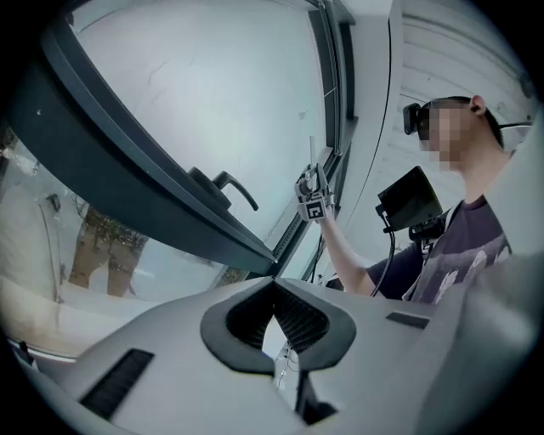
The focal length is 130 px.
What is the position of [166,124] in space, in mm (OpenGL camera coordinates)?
(-166, 143, -141)

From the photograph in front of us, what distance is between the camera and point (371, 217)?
7.168ft

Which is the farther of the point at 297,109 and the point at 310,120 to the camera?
the point at 310,120

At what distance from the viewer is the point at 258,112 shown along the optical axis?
27.7 centimetres

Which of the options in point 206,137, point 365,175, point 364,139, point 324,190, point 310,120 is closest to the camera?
point 206,137

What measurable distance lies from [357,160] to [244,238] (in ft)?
5.706

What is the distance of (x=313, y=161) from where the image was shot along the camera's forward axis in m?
0.406

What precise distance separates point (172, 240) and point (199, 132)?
0.192 m

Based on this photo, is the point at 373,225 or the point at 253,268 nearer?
the point at 253,268

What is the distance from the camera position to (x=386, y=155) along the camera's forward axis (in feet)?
3.971

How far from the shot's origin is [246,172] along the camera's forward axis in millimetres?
329

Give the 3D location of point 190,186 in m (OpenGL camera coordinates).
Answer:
(-0.125, 0.045, -0.176)

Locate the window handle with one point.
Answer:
(225, 183)

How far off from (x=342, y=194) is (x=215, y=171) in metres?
2.205

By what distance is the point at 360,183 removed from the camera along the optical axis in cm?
165.2

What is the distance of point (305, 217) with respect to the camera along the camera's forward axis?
1.179 feet

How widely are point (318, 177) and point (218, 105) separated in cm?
33.1

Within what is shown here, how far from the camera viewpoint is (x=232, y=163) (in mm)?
281
